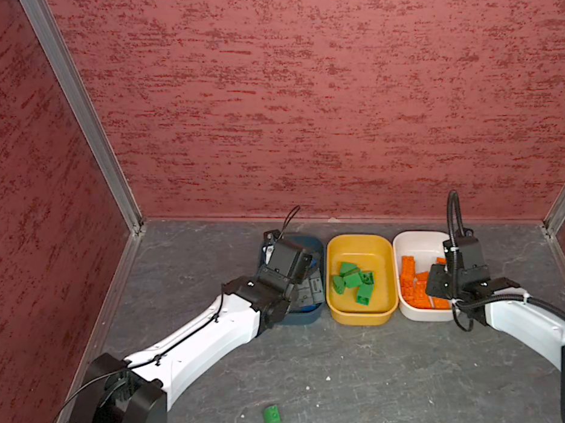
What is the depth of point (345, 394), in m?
0.921
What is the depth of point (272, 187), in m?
1.181
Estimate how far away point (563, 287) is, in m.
1.111
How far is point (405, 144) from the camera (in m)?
1.067
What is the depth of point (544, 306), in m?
0.602
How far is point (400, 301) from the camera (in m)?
0.998
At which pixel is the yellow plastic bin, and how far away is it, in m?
(373, 254), 1.137 m
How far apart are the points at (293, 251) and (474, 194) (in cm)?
71.1
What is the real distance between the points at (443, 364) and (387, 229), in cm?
41.6
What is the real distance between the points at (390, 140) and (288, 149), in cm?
24.9
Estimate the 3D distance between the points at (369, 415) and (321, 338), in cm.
20.3
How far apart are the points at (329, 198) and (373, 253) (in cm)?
20.7
